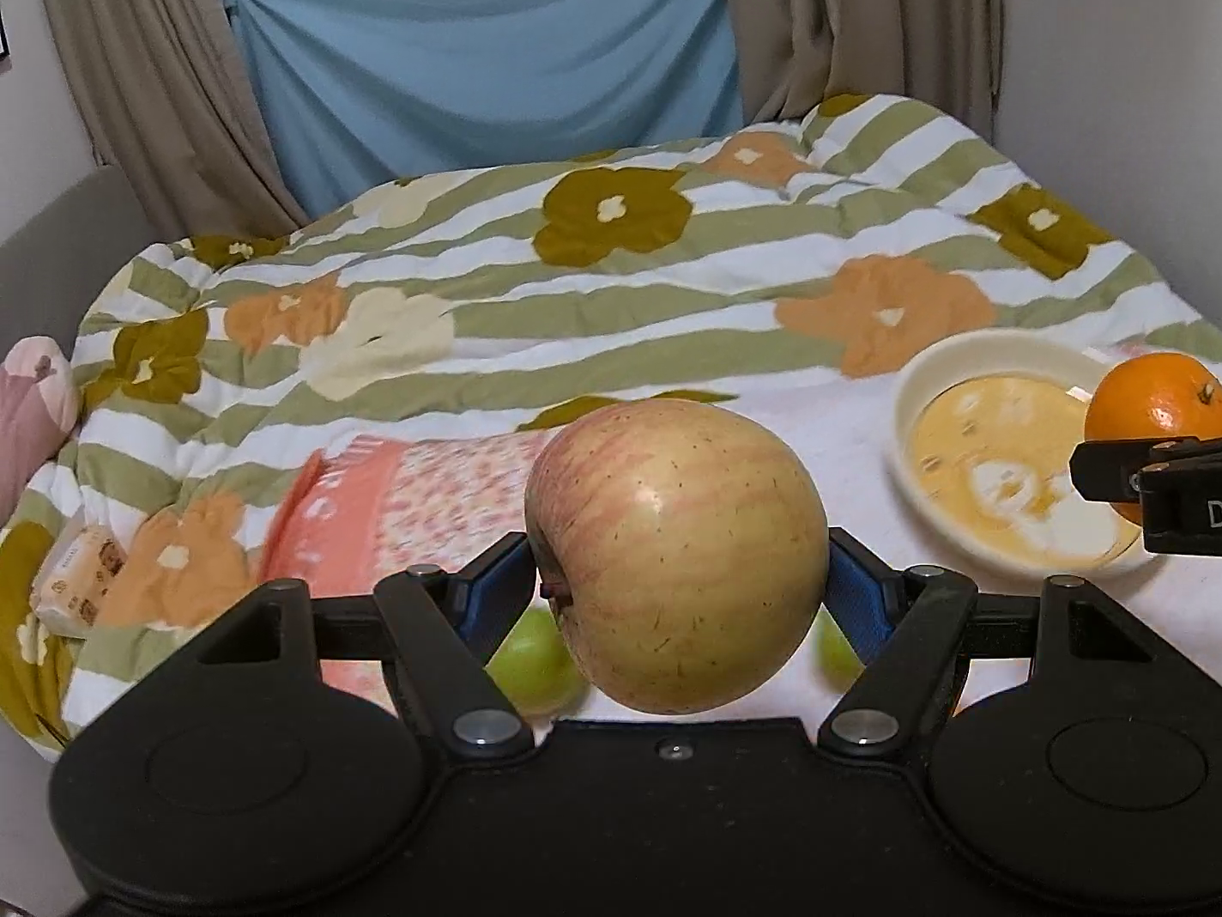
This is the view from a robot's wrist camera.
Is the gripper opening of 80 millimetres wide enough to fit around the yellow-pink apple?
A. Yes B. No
A
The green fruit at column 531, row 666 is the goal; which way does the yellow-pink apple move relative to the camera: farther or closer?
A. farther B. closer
A
